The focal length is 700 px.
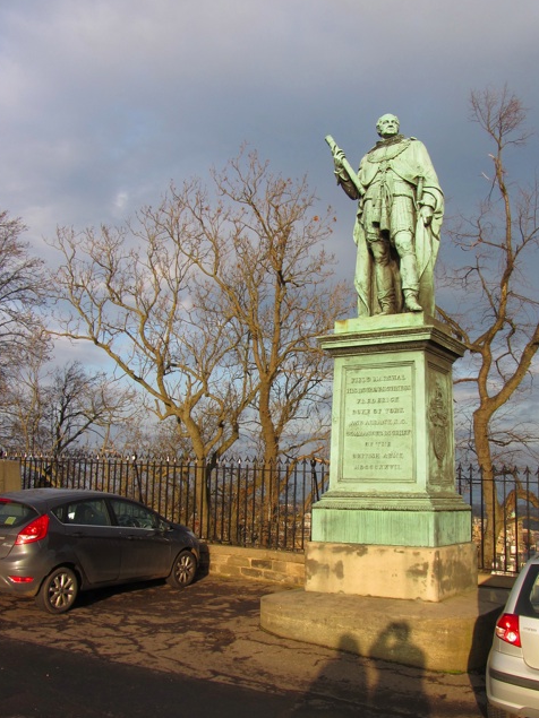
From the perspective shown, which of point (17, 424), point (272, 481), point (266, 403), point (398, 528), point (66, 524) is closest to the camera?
point (398, 528)

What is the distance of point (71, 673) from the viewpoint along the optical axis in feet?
19.5

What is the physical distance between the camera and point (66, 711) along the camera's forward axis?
4.94 metres

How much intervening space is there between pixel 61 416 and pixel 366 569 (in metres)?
30.4

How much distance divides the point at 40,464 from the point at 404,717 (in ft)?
35.5

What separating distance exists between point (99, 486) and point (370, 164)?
28.5 feet

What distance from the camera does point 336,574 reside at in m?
7.54

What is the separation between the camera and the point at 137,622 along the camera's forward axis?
8094 millimetres

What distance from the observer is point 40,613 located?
846 centimetres

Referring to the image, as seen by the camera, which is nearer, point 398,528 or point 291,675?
point 291,675

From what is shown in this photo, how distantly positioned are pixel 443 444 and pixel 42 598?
5124 millimetres

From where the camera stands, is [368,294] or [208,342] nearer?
[368,294]

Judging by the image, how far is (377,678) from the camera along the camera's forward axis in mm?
5962

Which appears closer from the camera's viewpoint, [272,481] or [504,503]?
[504,503]

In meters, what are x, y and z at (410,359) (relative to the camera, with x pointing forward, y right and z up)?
(8.00, 1.63, 0.00)

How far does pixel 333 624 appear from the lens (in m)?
6.72

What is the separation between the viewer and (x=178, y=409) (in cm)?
2457

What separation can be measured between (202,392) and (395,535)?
17.6 m

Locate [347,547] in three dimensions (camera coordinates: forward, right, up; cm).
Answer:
(754, 85, -208)

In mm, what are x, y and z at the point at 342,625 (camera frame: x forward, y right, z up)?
(6660, 714, -2611)

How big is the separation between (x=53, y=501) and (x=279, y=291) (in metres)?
15.8

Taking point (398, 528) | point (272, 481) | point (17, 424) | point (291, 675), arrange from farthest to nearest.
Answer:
point (17, 424)
point (272, 481)
point (398, 528)
point (291, 675)

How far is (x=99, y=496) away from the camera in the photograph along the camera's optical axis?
957 cm
